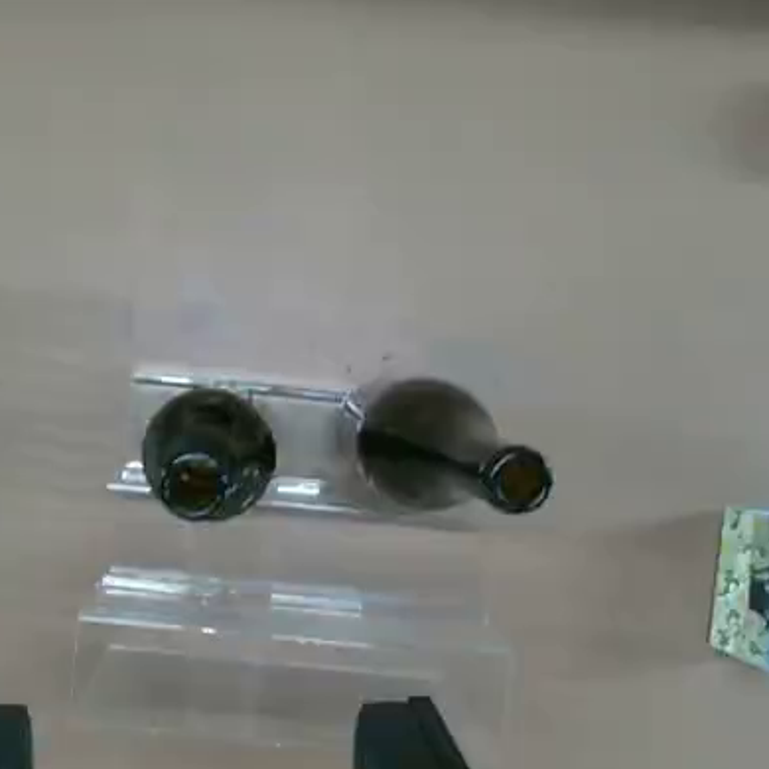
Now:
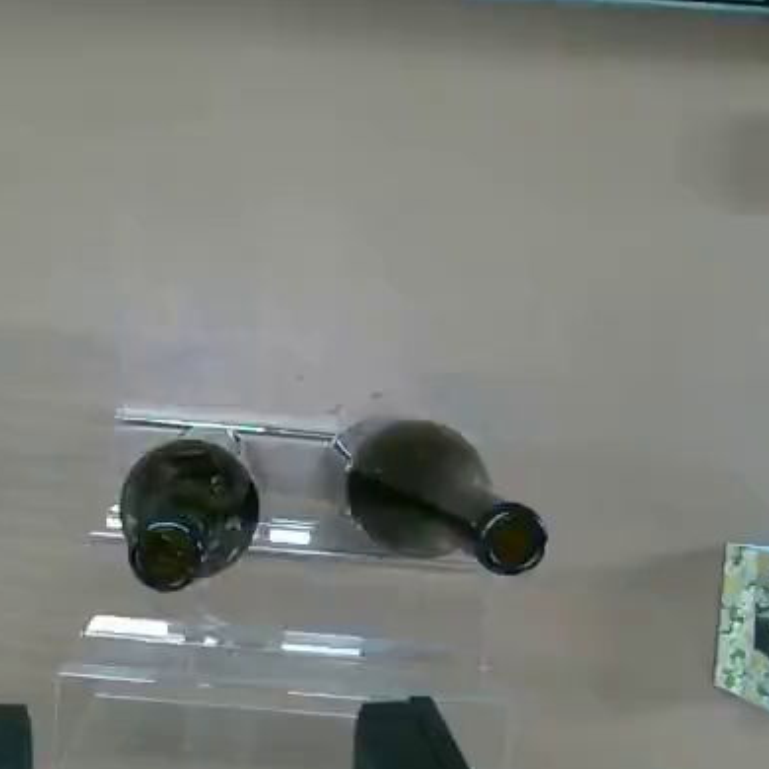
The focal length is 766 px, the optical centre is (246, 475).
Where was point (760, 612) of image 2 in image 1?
[755, 573]
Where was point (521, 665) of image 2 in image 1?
[522, 622]
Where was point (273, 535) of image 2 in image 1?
[283, 492]
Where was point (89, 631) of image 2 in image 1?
[104, 585]
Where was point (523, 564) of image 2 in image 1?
[531, 502]
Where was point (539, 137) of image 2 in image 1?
[551, 103]
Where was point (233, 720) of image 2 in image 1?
[242, 672]
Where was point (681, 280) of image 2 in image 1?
[687, 248]
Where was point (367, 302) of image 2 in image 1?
[379, 266]
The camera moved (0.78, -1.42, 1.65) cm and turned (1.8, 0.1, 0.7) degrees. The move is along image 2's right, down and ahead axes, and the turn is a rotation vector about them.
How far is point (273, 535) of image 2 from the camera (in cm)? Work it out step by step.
Same point in image 1: (283, 492)
Lens distortion: small
Without the rotation = (283, 492) rotated by (-1.8, -0.1, -0.7) degrees = (282, 516)
Disparity in y = 516 - 535 = -19 px
Pixels from centre = 516 - 475 = 41 px
Depth = (focal length · move down - pixels from centre · move ahead) / disparity = (766 · (-1.42) - 41 · 1.65) / (-19) = (-1087.72 - 67.65) / (-19) = -1155.37 / (-19) = 60.8 cm
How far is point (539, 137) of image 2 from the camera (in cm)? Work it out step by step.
Same point in image 1: (551, 103)
Lens distortion: small
Without the rotation = (551, 103) rotated by (-1.8, -0.1, -0.7) degrees = (541, 129)
Disparity in y = 129 - 137 = -8 px, too small to triangulate
Estimated depth ≈ 60.2 cm
